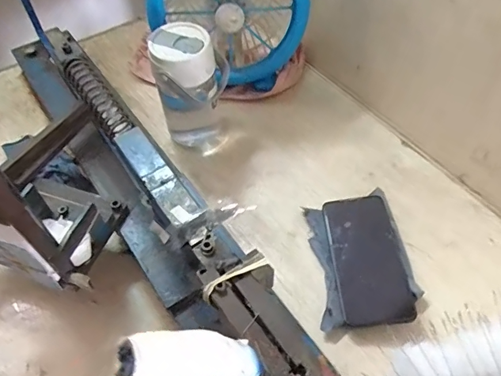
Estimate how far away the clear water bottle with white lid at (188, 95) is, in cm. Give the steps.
Opposite edges: (171, 22), (209, 153)
Physical span across the view ≈ 18.4 cm
Span in pixels = √((209 - 171)² + (153 - 22)²) = 136 px
Focal length ≈ 420 px
Depth = focal length · physical span / span in pixels = 420 · 18.4 / 136 = 56.8 cm
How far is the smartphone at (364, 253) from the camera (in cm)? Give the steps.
Opposite edges: (356, 197), (382, 324)
Physical span across the view ≈ 15.1 cm
Span in pixels = √((382 - 356)² + (324 - 197)²) = 130 px
Depth = focal length · physical span / span in pixels = 420 · 15.1 / 130 = 48.8 cm
